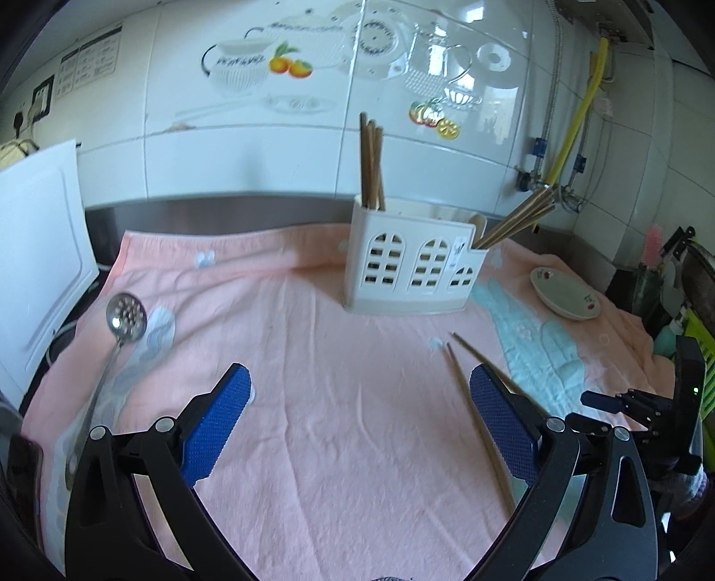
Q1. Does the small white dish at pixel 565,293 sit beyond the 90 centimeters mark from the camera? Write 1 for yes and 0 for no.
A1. 0

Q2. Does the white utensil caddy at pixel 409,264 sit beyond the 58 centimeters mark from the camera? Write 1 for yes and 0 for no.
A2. 0

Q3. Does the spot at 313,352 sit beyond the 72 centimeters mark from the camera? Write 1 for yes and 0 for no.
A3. 0

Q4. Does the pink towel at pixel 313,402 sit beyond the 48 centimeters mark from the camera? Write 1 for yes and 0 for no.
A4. 0

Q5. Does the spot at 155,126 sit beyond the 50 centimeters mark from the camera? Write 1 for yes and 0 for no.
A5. 0

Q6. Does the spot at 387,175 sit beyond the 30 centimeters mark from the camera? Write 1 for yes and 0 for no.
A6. 1

